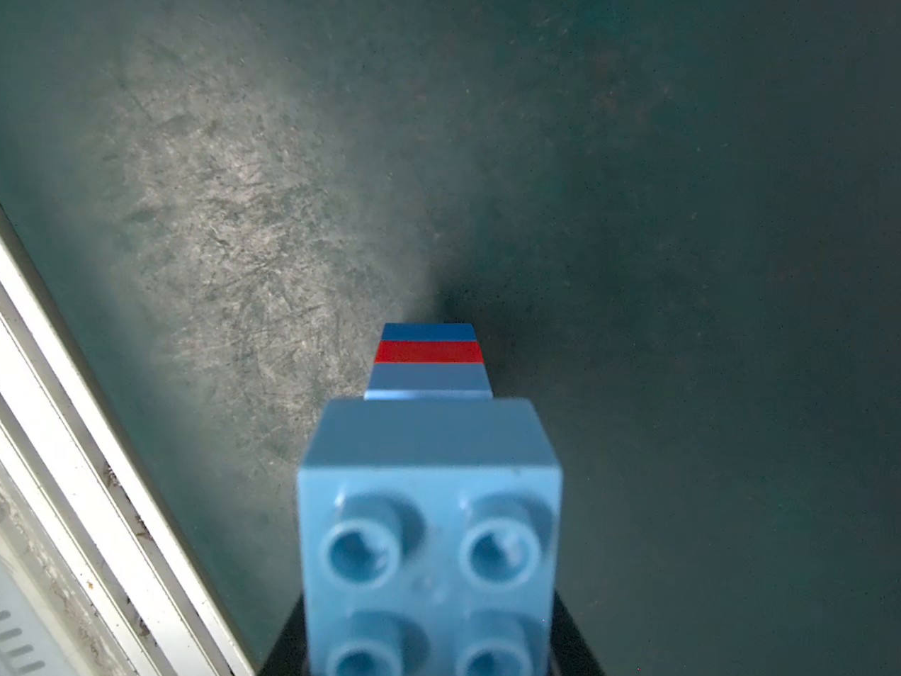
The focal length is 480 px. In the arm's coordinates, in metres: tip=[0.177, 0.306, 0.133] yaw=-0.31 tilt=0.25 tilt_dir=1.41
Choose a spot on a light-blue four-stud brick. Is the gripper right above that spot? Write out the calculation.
Light-blue four-stud brick: at (428, 546)
Going straight down, the gripper lands at: (412, 588)
Gap right in the image ≈ 0.004 m
Gap up in the image ≈ 0.032 m
Image right, in the arm's axes = (cos(yaw), sin(yaw)) = (cos(-0.31), sin(-0.31)) = (0.952, -0.305)
Image up, in the arm's axes = (-sin(yaw), cos(yaw)) = (0.305, 0.952)
Move = gap right * image right + gap up * image up = 0.004 * (0.952, -0.305) + 0.032 * (0.305, 0.952) = (0.014, 0.029) m
Target = tip + move = (0.177, 0.306) + (0.014, 0.029) = (0.191, 0.335) m
Distance to move = sqrt(0.014^2 + 0.029^2) = 0.032 m
Lined up (within 0.02 m)? 0.032 >= 0.02, so no
